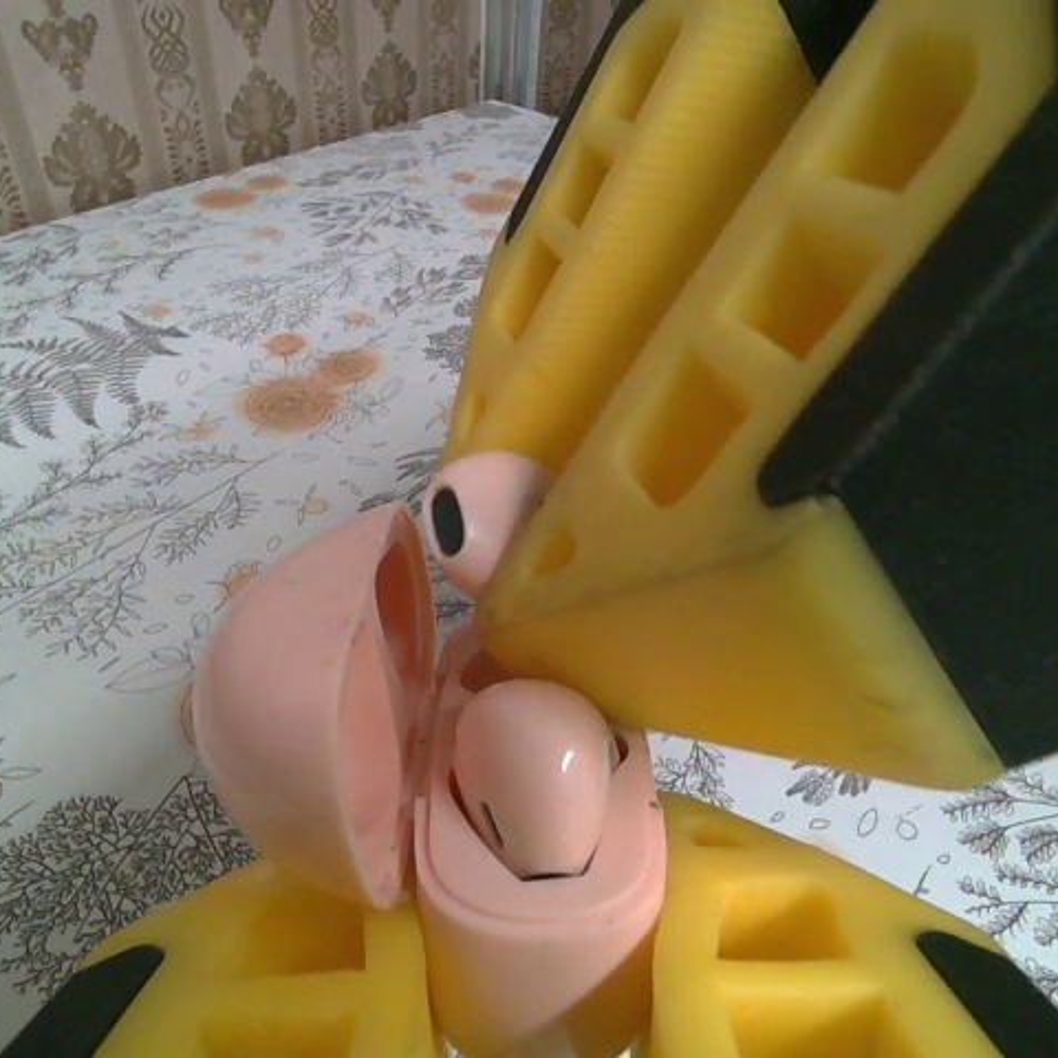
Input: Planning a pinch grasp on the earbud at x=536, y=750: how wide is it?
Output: A gripper closing on the earbud at x=536, y=750 needs an opening of about 1.2cm.
